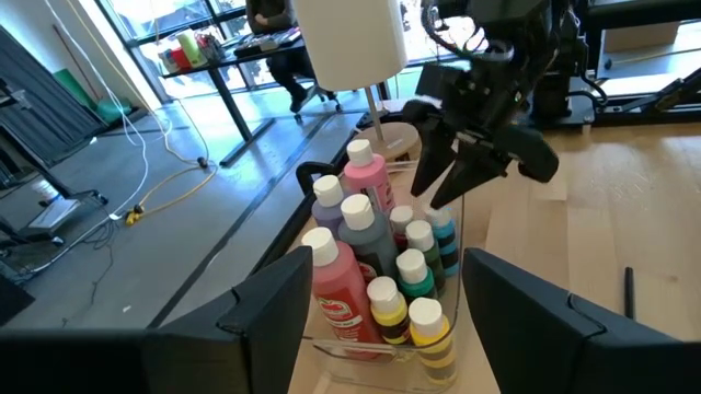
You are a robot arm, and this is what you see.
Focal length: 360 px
The side of the gripper that the pink bottle located at (x=335, y=282) is on is the left.
The picture puts the pink bottle located at (x=335, y=282) at a depth of 12.0 inches.
